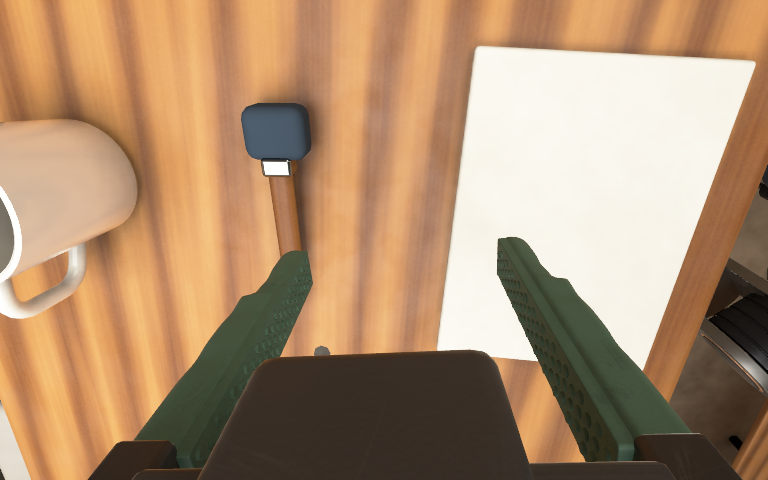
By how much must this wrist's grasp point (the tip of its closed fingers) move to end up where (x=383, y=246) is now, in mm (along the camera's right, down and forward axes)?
(-8, -5, 119)

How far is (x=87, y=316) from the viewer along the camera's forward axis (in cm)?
33.2

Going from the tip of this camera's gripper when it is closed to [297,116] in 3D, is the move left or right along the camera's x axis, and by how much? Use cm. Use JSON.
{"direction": "left", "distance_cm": 6.0}

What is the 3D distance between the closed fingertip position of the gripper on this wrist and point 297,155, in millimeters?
115

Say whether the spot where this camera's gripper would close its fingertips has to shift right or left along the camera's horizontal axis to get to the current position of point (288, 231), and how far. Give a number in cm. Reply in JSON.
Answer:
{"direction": "left", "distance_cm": 7.4}

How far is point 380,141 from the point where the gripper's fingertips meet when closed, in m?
0.119

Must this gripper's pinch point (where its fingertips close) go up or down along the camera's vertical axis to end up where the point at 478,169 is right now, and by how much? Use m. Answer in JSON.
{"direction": "up", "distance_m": 0.056}

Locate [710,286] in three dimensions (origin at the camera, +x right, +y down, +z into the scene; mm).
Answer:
(235, 33, 278)

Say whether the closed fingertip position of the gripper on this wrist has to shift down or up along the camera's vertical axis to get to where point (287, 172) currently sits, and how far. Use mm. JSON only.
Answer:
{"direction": "up", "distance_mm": 52}

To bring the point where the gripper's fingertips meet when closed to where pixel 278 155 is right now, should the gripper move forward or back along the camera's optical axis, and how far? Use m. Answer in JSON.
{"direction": "forward", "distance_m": 0.075}

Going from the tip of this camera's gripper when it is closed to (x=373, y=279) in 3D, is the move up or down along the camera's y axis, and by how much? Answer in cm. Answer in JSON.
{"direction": "down", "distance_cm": 2.1}

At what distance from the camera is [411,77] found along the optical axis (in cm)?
24.4

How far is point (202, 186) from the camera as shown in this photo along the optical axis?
0.281 m

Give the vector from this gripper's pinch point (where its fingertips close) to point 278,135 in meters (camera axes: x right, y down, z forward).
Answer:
(-0.072, -0.073, 0.068)

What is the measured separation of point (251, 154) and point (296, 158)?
0.029 metres

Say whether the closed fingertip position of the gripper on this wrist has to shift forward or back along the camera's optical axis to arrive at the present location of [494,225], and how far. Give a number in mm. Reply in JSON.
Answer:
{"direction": "forward", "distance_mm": 98}

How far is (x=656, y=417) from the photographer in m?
0.074

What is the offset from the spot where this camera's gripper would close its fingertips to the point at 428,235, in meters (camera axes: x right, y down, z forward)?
(0.025, -0.013, 0.113)

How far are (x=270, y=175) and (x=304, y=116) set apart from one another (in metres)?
0.043

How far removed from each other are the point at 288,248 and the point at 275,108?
9.5cm
